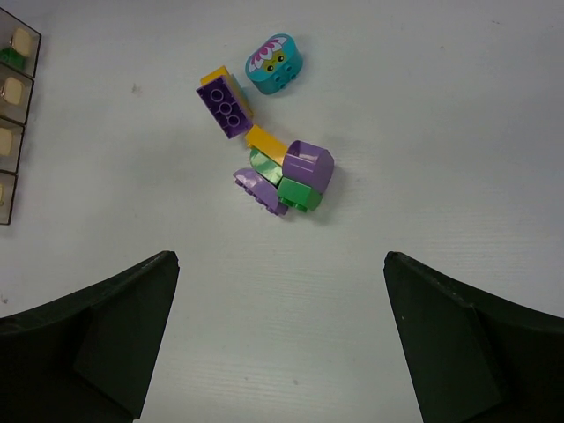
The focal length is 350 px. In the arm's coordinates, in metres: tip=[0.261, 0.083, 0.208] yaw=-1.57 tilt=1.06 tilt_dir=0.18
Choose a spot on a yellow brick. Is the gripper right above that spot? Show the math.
Yellow brick: at (257, 137)
Where the gripper would land: (348, 266)
Offset right in the image ≈ -0.085 m
Offset up in the image ≈ 0.134 m
Image right, in the arm's axes = (cos(yaw), sin(yaw)) = (cos(-1.57), sin(-1.57)) = (0.001, -1.000)
Image up, in the arm's axes = (-sin(yaw), cos(yaw)) = (1.000, 0.001)
Move = offset right × image right + offset up × image up = -0.085 × (0.001, -1.000) + 0.134 × (1.000, 0.001) = (0.134, 0.085) m
Goal = tip + move = (0.261, 0.083) + (0.134, 0.085) = (0.395, 0.168) m
Length of the move = √(0.134² + 0.085²) = 0.159 m
Lined up (within 0.02 m)? 0.159 ≥ 0.02, so no
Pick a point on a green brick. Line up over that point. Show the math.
Green brick: at (298, 196)
Where the gripper would land: (348, 266)
Offset right in the image ≈ -0.038 m
Offset up in the image ≈ 0.064 m
Image right, in the arm's axes = (cos(yaw), sin(yaw)) = (cos(-1.57), sin(-1.57)) = (0.001, -1.000)
Image up, in the arm's axes = (-sin(yaw), cos(yaw)) = (1.000, 0.001)
Move = offset right × image right + offset up × image up = -0.038 × (0.001, -1.000) + 0.064 × (1.000, 0.001) = (0.064, 0.038) m
Goal = tip + move = (0.261, 0.083) + (0.064, 0.038) = (0.325, 0.121) m
Length of the move = √(0.064² + 0.038²) = 0.074 m
Lined up before the move (within 0.02 m)? 0.074 ≥ 0.02, so no
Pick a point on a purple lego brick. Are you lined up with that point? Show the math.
Purple lego brick: at (218, 97)
Where the gripper would land: (348, 266)
Offset right in the image ≈ -0.121 m
Offset up in the image ≈ 0.176 m
Image right, in the arm's axes = (cos(yaw), sin(yaw)) = (cos(-1.57), sin(-1.57)) = (0.001, -1.000)
Image up, in the arm's axes = (-sin(yaw), cos(yaw)) = (1.000, 0.001)
Move = offset right × image right + offset up × image up = -0.121 × (0.001, -1.000) + 0.176 × (1.000, 0.001) = (0.176, 0.121) m
Goal = tip + move = (0.261, 0.083) + (0.176, 0.121) = (0.437, 0.204) m
Length of the move = √(0.176² + 0.121²) = 0.214 m
Lined up (within 0.02 m)? 0.214 ≥ 0.02, so no
